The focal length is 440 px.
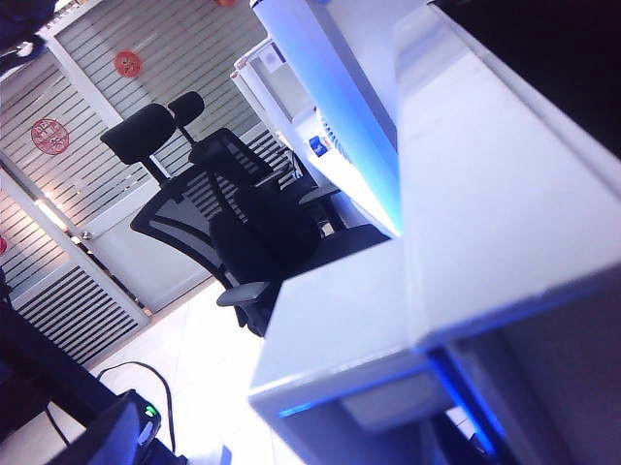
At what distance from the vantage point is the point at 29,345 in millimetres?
504

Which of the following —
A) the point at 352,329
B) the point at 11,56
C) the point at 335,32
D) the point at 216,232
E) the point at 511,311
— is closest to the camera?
the point at 511,311

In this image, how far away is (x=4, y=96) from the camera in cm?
213.3

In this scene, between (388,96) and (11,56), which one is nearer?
(11,56)

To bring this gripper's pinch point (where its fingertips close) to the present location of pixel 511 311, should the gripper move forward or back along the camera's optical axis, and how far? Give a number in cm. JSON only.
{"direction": "back", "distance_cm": 4.1}

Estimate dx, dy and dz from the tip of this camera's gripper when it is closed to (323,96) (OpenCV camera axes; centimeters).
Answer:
(1.8, -19.3, 41.4)

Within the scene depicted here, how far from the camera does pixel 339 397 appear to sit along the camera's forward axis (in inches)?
2.83

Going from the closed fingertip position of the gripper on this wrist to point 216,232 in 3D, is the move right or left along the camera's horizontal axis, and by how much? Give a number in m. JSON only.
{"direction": "left", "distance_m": 0.256}

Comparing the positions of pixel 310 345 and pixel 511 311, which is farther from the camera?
pixel 310 345

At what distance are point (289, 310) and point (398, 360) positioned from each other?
3.3cm

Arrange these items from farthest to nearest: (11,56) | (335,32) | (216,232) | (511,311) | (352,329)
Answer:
1. (216,232)
2. (335,32)
3. (11,56)
4. (352,329)
5. (511,311)

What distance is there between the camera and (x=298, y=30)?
473 millimetres

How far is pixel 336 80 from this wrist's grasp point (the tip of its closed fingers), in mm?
451

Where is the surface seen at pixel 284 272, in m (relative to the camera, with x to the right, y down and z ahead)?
(-0.086, 0.115, 1.217)

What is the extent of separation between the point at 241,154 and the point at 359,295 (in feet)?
5.180

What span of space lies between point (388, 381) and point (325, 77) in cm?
46.8

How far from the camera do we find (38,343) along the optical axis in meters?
0.516

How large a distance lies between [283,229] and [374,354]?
1.178 meters

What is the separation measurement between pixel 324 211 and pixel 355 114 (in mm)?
774

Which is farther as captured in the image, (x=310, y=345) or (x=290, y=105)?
(x=290, y=105)

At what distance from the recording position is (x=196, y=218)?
1212mm

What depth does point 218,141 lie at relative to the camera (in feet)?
5.162

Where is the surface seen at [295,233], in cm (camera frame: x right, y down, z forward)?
(-5.9, 0.8, 125.5)

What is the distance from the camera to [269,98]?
50.15 inches

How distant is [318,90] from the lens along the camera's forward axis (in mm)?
506

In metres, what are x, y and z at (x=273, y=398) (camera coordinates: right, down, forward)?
(-0.007, 0.029, 0.076)

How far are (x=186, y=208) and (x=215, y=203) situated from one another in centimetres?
8.3
